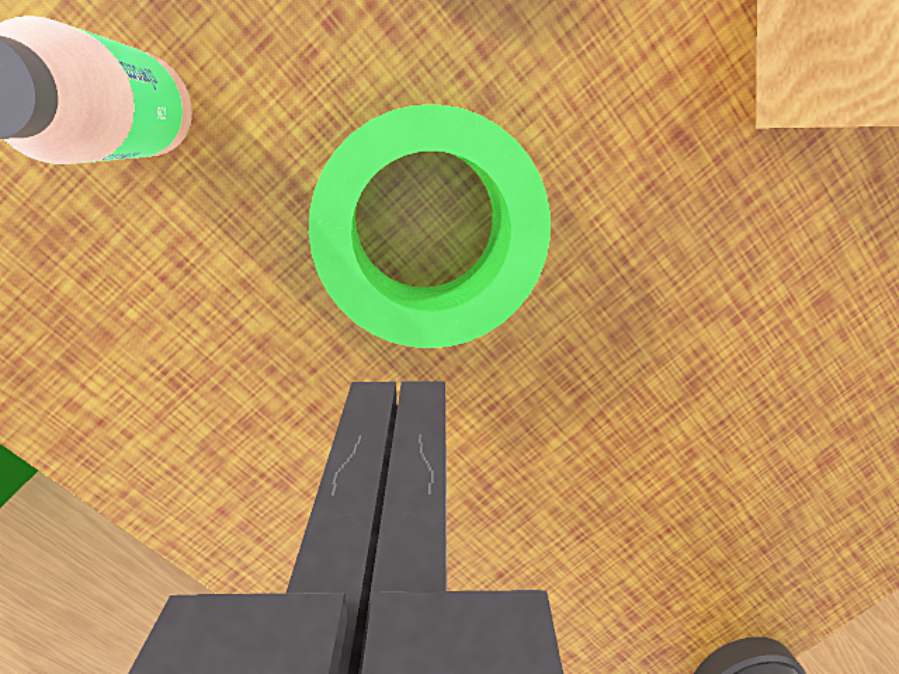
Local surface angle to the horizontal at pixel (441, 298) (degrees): 90
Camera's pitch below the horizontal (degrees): 69
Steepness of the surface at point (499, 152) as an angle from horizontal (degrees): 0
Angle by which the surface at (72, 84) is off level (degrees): 65
